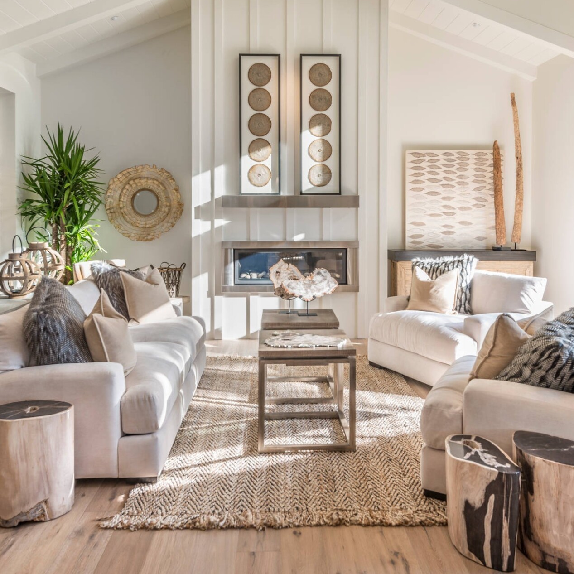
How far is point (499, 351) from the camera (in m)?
2.754
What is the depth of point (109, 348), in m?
2.979
